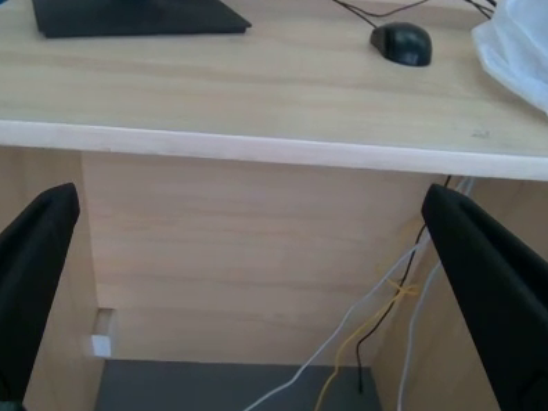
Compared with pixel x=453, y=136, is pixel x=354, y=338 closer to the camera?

No.

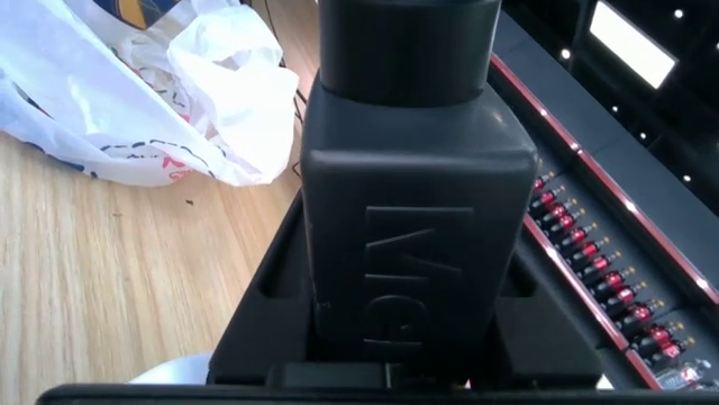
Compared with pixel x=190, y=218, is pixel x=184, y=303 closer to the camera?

Yes.

